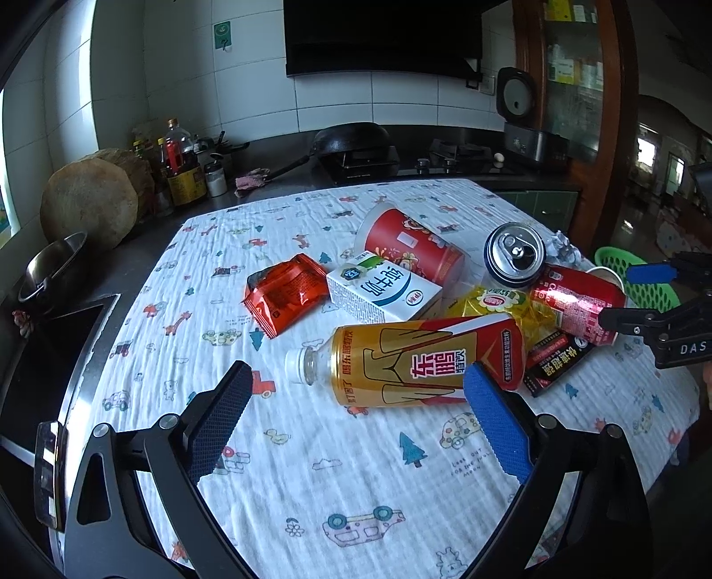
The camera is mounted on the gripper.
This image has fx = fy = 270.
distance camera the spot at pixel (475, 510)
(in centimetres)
Roughly 13.5 centimetres.

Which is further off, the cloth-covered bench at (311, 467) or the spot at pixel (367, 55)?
That's the spot at pixel (367, 55).

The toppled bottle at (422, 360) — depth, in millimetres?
About 178 millimetres from the camera.

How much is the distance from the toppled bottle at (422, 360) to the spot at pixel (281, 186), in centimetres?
I get 73.5 centimetres.

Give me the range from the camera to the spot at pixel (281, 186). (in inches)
I'd say 30.0 inches.

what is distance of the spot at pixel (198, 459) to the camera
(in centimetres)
I'd say 6.1 centimetres.

